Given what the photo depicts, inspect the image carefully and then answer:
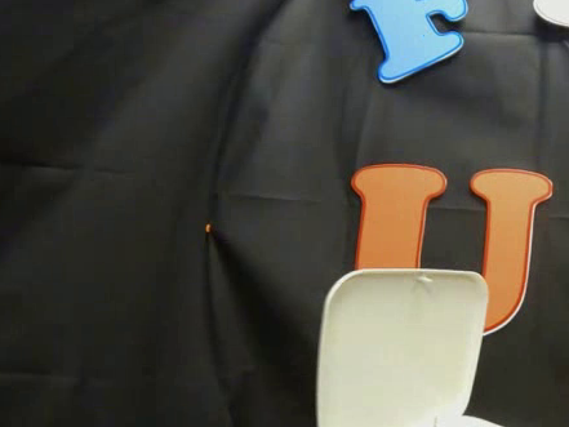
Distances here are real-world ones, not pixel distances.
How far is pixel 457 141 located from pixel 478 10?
0.332 metres

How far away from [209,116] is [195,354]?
1.486 ft

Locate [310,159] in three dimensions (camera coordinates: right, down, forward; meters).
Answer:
(0.039, -0.101, 0.693)

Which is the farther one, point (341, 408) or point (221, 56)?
point (221, 56)

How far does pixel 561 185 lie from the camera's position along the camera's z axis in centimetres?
48.8

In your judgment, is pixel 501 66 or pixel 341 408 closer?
pixel 341 408

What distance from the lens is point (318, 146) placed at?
2.279 feet

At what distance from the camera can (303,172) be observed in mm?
690

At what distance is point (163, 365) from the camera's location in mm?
634

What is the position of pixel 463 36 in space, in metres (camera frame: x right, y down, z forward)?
(0.275, -0.375, 0.640)

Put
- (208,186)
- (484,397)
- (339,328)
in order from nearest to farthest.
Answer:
(339,328), (484,397), (208,186)

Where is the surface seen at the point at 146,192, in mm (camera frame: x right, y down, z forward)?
(-232, -45, 653)

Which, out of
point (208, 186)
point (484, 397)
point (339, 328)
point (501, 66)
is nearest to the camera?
point (339, 328)

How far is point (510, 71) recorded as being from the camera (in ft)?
1.906

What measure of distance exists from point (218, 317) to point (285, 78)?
49.2cm

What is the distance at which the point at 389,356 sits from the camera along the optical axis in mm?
304

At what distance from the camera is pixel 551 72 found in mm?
548

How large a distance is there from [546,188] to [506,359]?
0.288m

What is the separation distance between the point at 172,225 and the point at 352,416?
488 millimetres

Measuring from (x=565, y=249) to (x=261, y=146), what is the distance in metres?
0.534

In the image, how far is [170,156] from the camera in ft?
2.243

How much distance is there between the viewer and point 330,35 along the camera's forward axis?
0.763 meters

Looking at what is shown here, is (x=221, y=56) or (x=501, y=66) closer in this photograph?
(x=501, y=66)
